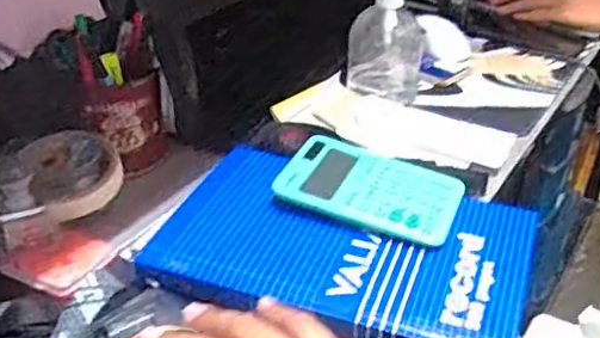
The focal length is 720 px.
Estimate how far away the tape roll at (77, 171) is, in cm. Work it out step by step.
Edge pixels: (28, 189), (120, 157)
True size: about 8.2 cm
Apparent size = sqrt((120 - 28)^2 + (189 - 157)^2) = 97 px
Distance = focal length * true size / apparent size = 720 * 8.2 / 97 = 60.9 cm
